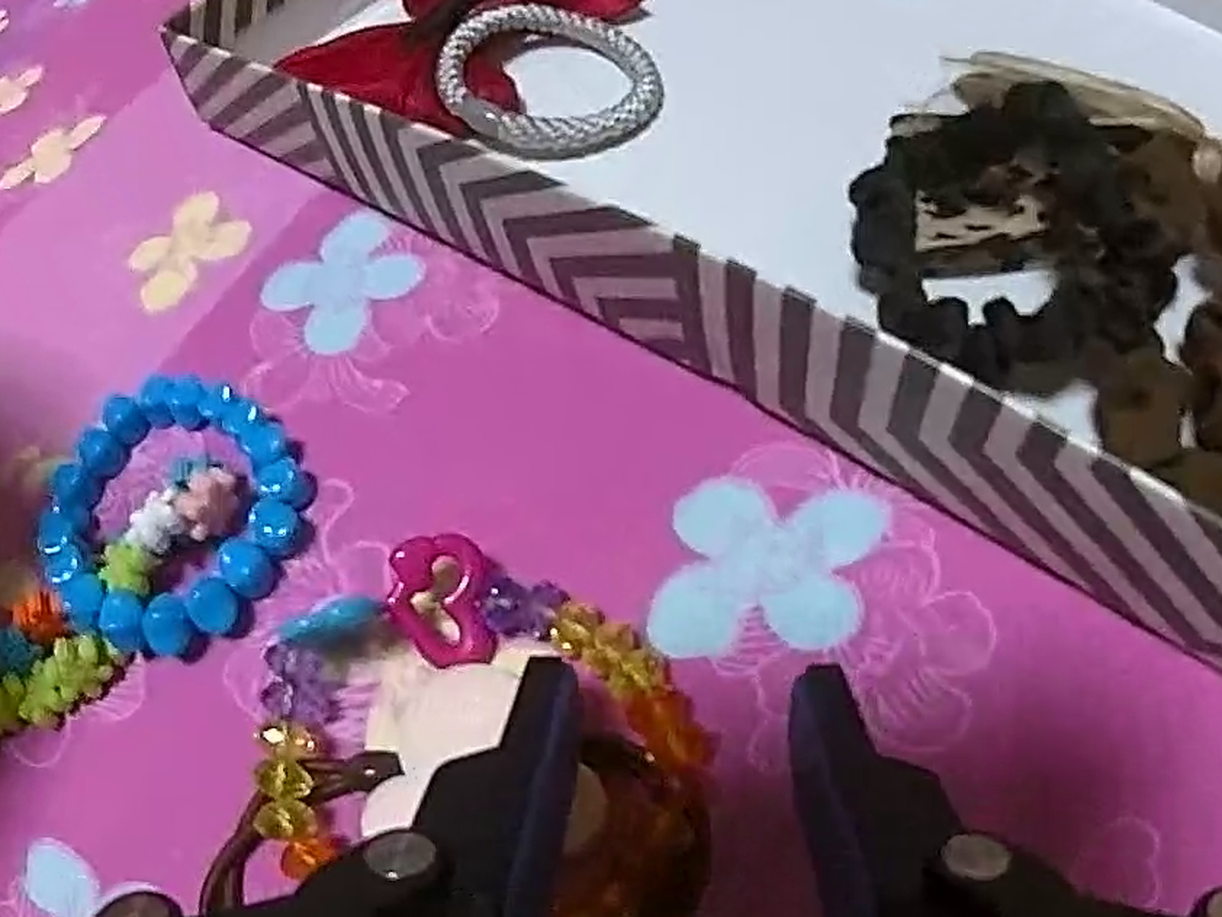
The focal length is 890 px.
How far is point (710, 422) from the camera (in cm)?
16.1
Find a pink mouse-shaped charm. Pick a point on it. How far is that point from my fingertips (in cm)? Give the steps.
Where the fingertips would meet: pixel (680, 703), depth ~ 12.9 cm
Pink mouse-shaped charm: pixel (434, 569), depth ~ 13.8 cm
Forward = object depth - fingertip depth = 13.8 - 12.9 = 0.9 cm
Right of the fingertips ~ -3.9 cm
Down from the fingertips ~ -1.9 cm
Distance = sqrt(forward**2 + right**2 + down**2) = sqrt(0.9**2 + (-3.9)**2 + (-1.9)**2) = 4.4 cm
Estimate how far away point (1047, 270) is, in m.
0.17
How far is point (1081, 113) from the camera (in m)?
0.15
